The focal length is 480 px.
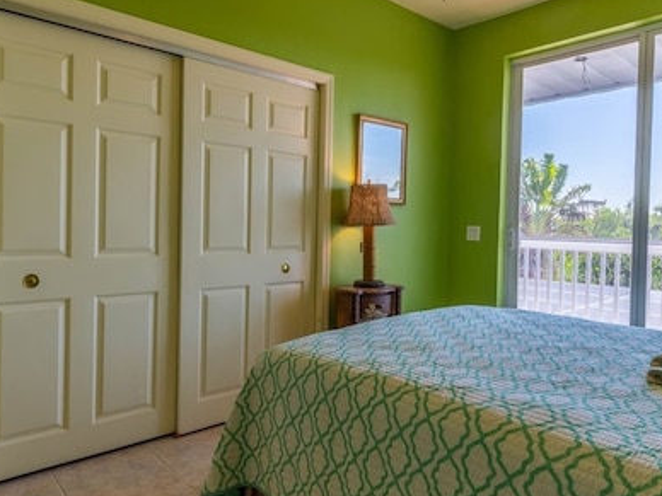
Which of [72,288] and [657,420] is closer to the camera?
[657,420]

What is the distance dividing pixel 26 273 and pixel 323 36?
2067 mm

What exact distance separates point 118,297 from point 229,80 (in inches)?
49.3

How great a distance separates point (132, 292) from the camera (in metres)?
2.38

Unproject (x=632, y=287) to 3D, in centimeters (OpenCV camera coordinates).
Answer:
(187, 24, 293)

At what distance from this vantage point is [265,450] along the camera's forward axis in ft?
5.35

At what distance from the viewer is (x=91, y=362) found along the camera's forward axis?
7.48 feet

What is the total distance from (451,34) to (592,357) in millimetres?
2991

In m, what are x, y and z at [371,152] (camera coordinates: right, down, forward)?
(0.27, -0.65, 3.23)

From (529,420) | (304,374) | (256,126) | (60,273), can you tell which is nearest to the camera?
(529,420)

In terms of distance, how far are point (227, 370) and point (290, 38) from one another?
193 centimetres

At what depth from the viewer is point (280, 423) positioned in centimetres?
157

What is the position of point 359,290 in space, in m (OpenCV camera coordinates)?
(0.17, 0.25, 2.92)

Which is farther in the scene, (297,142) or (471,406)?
(297,142)

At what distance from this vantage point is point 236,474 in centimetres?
170

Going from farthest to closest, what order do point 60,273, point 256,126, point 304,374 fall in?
point 256,126 → point 60,273 → point 304,374

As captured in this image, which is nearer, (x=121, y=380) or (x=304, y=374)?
(x=304, y=374)

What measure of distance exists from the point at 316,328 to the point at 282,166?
102cm

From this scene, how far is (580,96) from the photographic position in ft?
10.8

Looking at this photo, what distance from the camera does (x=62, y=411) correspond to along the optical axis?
87.2 inches

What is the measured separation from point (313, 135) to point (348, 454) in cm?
208

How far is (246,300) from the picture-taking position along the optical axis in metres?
2.76

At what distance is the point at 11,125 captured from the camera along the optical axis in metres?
2.00
